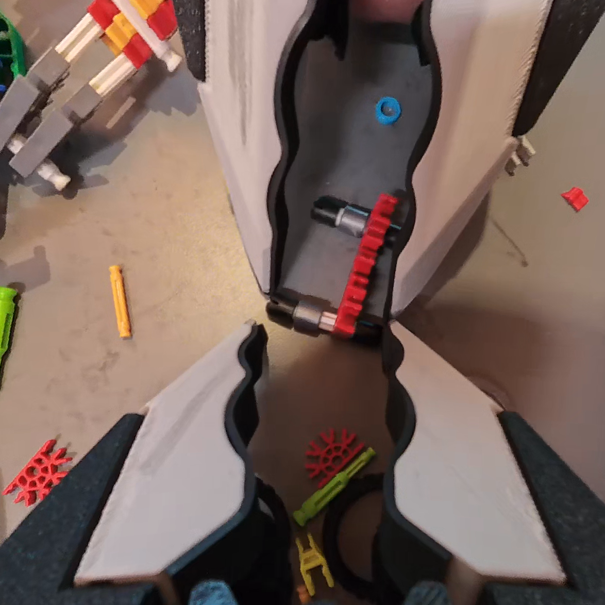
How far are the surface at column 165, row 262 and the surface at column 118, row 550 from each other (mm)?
114
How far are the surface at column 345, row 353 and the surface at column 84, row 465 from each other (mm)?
97
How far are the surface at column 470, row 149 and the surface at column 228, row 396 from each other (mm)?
85
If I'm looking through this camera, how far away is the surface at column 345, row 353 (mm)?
155
